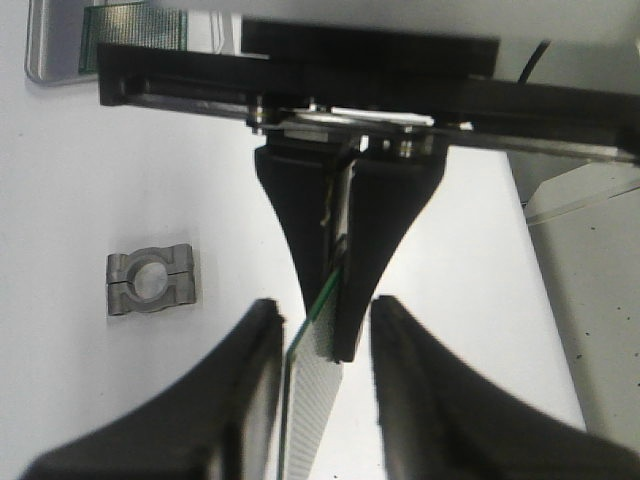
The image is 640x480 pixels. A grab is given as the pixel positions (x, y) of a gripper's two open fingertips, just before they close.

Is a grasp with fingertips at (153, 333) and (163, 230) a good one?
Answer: Yes

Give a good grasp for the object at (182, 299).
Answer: [[151, 234], [155, 331]]

